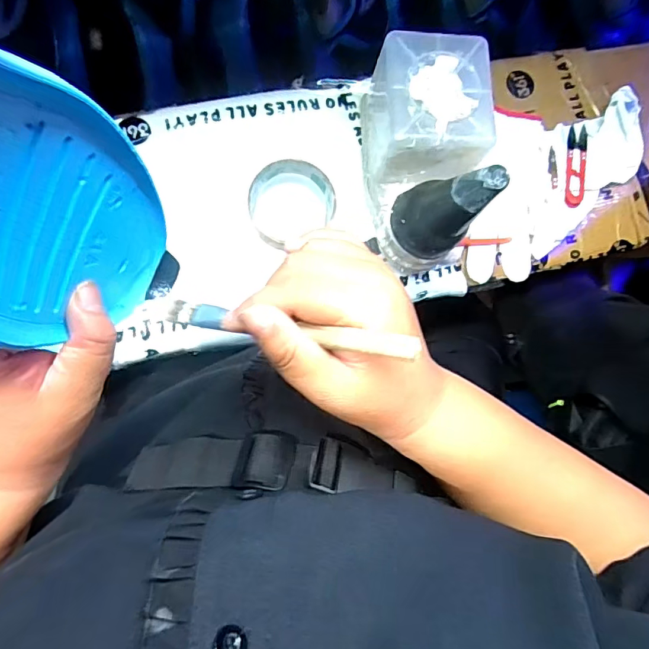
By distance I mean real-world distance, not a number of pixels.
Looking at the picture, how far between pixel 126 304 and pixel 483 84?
35.2 cm

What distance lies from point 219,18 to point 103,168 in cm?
44.3

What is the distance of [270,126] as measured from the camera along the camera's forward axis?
48.8 centimetres

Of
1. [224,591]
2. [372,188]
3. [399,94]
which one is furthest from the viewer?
[372,188]

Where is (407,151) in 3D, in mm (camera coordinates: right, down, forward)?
(73, -151, 405)

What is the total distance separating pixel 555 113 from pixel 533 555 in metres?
0.515

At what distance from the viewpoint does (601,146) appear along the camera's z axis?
0.521 metres

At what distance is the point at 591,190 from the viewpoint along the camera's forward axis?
517mm

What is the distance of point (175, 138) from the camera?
47.3cm

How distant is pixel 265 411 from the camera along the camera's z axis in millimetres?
293

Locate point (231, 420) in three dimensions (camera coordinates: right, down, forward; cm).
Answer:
(-5.9, 6.0, 29.4)

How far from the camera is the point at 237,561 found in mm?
180

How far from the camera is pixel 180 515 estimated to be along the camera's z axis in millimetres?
199

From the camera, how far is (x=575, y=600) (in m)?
0.171

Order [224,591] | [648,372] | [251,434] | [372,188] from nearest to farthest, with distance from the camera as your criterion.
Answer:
[224,591] < [251,434] < [372,188] < [648,372]

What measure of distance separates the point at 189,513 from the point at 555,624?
147 mm

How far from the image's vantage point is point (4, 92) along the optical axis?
14.3cm

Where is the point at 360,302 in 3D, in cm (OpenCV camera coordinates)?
(1.7, -1.0, 21.6)

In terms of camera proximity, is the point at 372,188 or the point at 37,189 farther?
the point at 372,188

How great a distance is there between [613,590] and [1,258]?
32.3 cm

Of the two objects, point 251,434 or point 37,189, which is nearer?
point 37,189

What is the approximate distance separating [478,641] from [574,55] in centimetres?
63.0

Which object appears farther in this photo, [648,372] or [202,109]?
[648,372]
